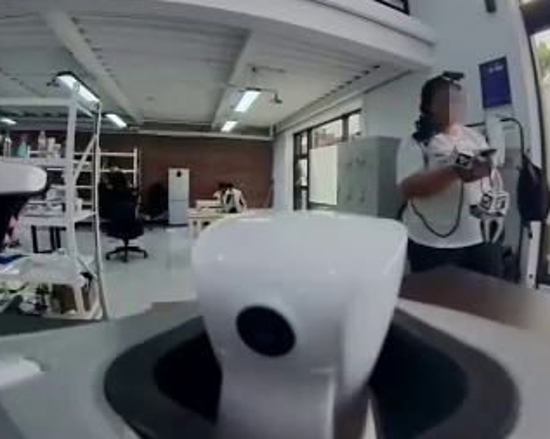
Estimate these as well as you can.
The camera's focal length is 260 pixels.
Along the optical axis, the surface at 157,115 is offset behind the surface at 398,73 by 281 cm.
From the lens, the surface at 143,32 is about 227 cm away.
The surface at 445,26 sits 195 cm from the camera.
